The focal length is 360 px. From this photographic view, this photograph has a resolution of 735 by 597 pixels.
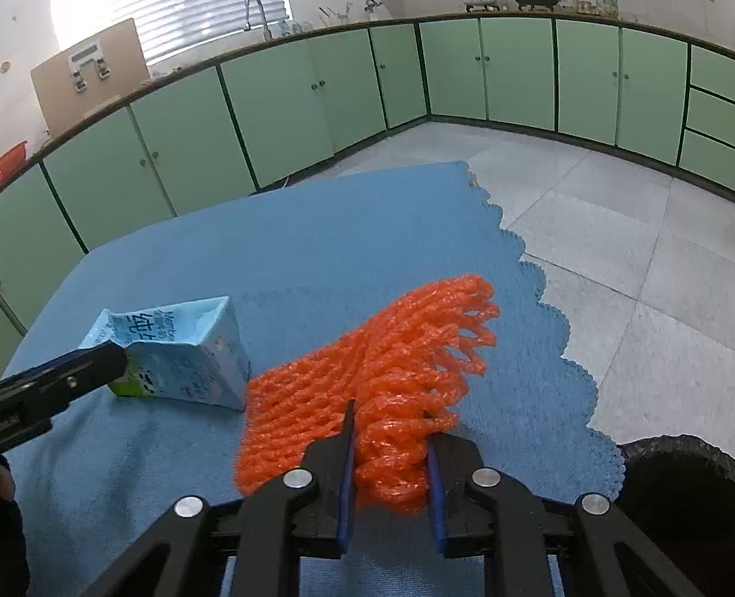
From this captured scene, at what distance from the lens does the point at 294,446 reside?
121mm

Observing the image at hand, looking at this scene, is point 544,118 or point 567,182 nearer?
point 567,182

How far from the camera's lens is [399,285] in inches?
8.37

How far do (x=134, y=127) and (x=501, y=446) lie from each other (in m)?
1.64

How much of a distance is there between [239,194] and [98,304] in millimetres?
1464

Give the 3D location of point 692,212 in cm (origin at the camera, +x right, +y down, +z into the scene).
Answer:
(135.9, -39.2, 102.5)

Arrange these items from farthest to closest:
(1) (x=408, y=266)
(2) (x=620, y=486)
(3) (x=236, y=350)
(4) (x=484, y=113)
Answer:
1. (4) (x=484, y=113)
2. (1) (x=408, y=266)
3. (3) (x=236, y=350)
4. (2) (x=620, y=486)

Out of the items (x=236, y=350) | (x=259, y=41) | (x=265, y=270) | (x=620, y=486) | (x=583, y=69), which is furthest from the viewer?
(x=259, y=41)

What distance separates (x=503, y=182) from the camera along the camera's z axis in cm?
139.4

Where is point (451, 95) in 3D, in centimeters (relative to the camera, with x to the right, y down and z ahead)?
(53.1, -135.0, 206.4)

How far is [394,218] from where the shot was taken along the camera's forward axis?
27.3 cm

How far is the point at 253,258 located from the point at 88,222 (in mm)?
1409

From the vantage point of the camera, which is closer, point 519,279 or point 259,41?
point 519,279

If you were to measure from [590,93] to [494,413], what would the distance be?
79.39 inches

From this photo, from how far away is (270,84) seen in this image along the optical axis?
146.9 centimetres

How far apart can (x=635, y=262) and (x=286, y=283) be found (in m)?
1.10

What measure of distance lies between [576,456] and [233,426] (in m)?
0.16

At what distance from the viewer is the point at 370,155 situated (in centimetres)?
192.2

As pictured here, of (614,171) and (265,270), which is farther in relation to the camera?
(614,171)

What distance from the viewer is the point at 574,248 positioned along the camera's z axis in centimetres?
99.5

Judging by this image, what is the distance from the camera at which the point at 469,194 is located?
27.2 centimetres

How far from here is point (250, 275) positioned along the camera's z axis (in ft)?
0.86

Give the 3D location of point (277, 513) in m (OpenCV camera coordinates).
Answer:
(-0.019, 0.043, 0.062)
